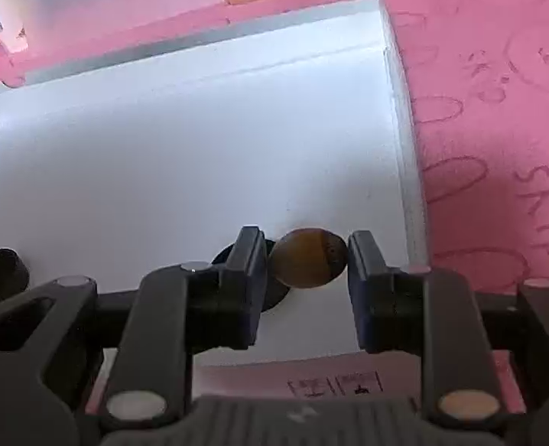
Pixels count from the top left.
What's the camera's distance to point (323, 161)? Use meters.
0.267
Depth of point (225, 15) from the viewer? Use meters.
0.431
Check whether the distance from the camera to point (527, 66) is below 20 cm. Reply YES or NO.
NO.
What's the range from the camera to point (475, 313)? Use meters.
0.082
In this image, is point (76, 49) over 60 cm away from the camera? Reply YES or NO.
NO.
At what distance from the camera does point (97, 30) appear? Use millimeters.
479
